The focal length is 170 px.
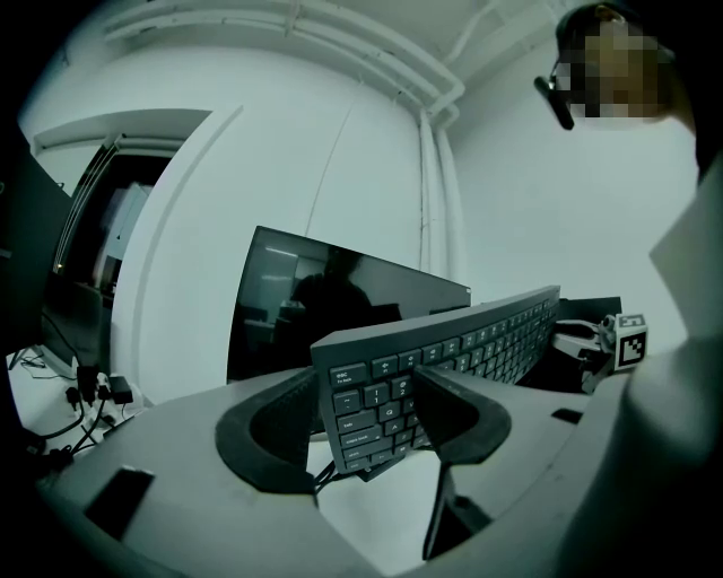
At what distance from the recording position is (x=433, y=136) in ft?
3.68

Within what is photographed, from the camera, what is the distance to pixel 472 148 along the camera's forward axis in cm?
101.6

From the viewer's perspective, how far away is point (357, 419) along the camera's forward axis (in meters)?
0.09

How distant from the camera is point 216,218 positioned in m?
0.40

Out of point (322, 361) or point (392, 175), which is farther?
point (392, 175)

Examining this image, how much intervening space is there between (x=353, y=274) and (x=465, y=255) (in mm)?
747

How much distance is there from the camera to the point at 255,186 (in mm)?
463

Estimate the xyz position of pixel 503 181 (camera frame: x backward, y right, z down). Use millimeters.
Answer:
(-798, 884, -679)

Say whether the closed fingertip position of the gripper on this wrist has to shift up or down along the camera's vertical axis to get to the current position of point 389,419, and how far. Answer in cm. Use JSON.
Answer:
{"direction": "down", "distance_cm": 2.8}

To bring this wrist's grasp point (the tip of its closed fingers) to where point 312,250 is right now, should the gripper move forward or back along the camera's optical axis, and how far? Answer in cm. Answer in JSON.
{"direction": "forward", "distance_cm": 20.0}

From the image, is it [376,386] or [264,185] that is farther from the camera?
[264,185]

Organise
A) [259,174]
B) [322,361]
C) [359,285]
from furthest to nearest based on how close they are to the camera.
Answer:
[259,174] > [359,285] > [322,361]

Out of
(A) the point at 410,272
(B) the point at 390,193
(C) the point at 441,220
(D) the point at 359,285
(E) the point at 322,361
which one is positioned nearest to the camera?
(E) the point at 322,361

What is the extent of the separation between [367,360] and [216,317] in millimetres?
504

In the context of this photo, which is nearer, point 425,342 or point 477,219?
point 425,342

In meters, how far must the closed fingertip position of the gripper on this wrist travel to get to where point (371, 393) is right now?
0.03

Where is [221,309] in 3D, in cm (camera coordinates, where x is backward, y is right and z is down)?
(-38.9, -39.3, 6.2)

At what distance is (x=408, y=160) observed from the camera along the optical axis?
847 mm

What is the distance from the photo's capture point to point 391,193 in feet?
2.43

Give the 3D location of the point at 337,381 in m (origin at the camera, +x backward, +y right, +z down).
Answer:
(-0.081, -0.014, 0.048)

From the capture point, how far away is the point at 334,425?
8.2 centimetres

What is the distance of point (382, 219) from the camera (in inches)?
27.35

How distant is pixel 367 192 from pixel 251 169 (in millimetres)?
462

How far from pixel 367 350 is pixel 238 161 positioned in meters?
0.74

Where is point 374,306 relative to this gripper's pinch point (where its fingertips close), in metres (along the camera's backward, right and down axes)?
(-0.242, 0.013, -0.014)

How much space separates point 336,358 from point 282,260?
0.840 ft

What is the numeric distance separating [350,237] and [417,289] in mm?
331
